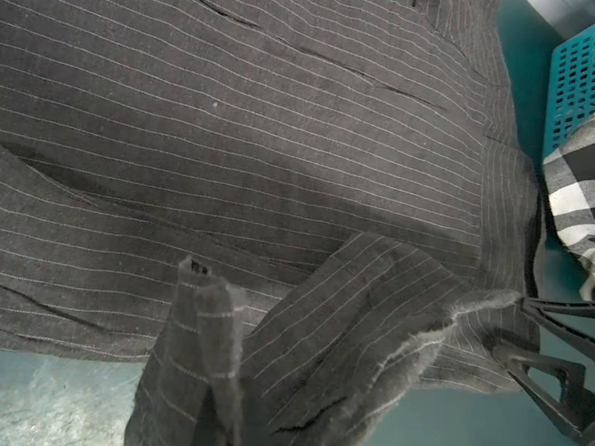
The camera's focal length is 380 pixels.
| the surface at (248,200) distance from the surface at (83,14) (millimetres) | 162 |
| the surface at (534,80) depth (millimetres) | 565 |
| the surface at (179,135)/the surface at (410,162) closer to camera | surface at (179,135) |
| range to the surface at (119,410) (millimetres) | 227 |
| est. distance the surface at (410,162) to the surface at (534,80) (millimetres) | 287 |
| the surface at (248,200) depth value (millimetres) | 286 |
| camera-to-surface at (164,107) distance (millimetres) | 245 |
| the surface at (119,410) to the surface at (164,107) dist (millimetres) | 187 |
